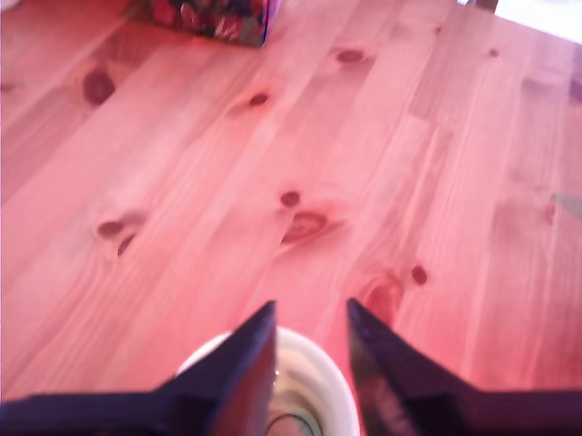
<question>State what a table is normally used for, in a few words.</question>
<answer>Holding things at a handy height</answer>
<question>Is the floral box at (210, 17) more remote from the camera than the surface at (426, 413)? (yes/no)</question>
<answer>yes</answer>
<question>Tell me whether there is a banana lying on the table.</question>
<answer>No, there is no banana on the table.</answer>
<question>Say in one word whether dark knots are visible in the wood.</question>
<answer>Yes</answer>
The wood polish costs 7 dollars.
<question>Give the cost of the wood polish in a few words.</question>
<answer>7 dollars</answer>
